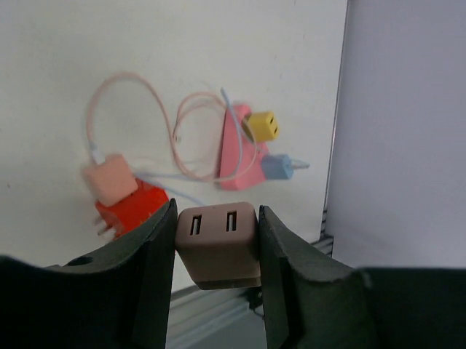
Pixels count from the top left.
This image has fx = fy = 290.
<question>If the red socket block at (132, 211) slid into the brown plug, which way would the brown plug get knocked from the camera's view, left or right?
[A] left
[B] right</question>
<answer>[B] right</answer>
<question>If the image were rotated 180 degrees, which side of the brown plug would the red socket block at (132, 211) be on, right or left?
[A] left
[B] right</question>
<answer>[B] right</answer>
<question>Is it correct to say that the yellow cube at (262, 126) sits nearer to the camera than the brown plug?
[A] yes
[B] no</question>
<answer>[B] no</answer>
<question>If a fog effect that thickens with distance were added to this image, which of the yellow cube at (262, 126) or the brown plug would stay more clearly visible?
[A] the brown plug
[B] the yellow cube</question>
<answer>[A] the brown plug</answer>
